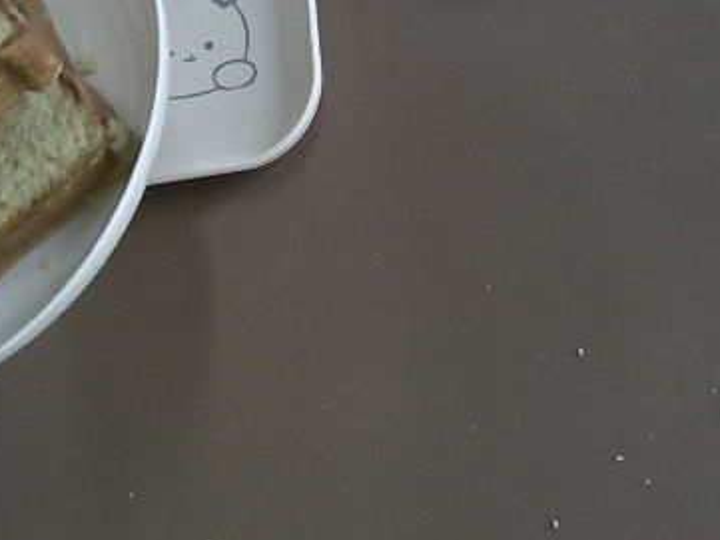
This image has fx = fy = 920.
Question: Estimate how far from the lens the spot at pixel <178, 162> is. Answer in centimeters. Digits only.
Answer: 36.7

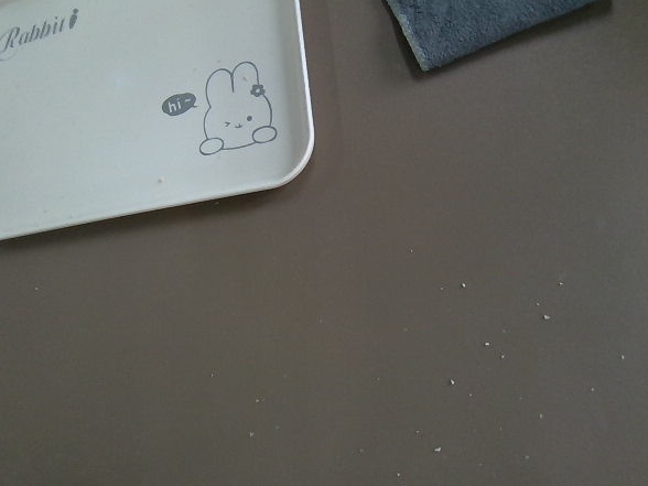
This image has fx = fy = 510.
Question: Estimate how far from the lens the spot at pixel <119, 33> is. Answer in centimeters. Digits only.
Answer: 40.7

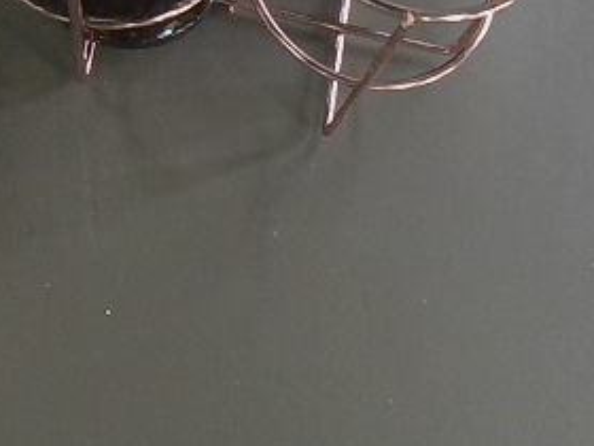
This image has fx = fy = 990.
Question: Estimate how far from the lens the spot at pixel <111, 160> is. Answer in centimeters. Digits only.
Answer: 36.1

